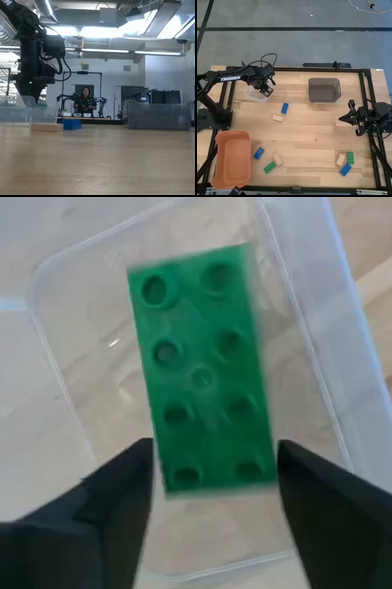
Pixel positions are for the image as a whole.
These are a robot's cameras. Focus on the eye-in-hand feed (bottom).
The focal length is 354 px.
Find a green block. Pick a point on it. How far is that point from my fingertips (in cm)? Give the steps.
Where the fingertips would meet: at (216, 458), depth: about 11.0 cm
Green block: at (203, 366), depth: about 9.7 cm
Ahead = object depth - fingertip depth = 9.7 - 11.0 = -1.3 cm
Right of the fingertips: about -0.5 cm
Down from the fingertips: about -2.7 cm
Straight-line distance = sqrt(ahead^2 + right^2 + down^2) = sqrt((-1.3)^2 + (-0.5)^2 + (-2.7)^2) = 3.0 cm
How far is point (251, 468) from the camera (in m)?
0.097
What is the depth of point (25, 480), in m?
0.172
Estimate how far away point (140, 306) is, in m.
0.095
